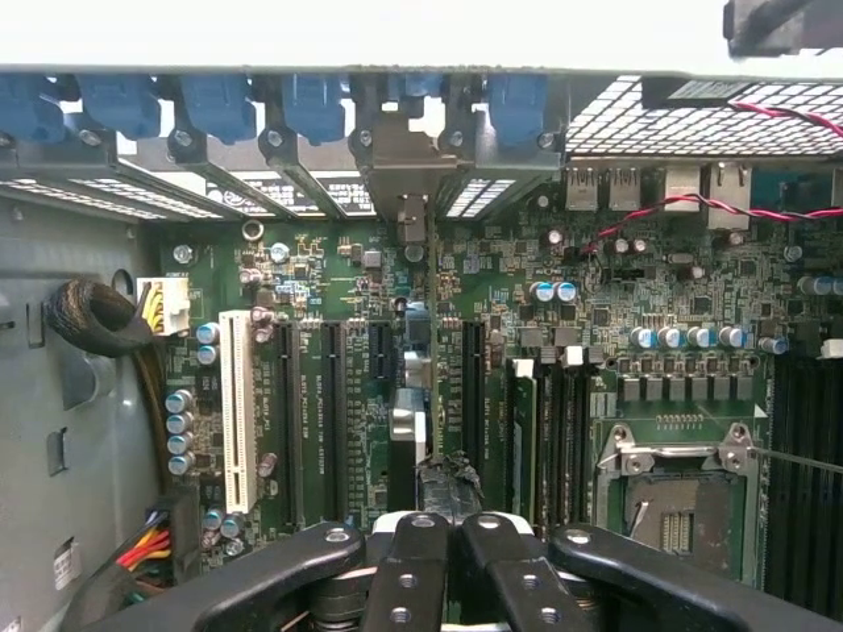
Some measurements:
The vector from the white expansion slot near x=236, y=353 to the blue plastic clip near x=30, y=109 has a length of 12.5 cm.
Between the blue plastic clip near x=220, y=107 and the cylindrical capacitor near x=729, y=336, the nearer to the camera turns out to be the blue plastic clip.
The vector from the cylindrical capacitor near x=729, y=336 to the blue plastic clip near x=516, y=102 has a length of 17.8 cm.
